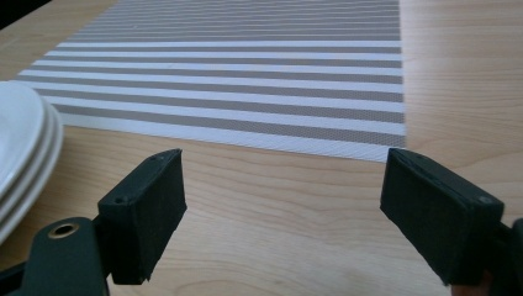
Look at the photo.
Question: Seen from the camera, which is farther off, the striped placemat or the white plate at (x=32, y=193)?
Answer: The striped placemat.

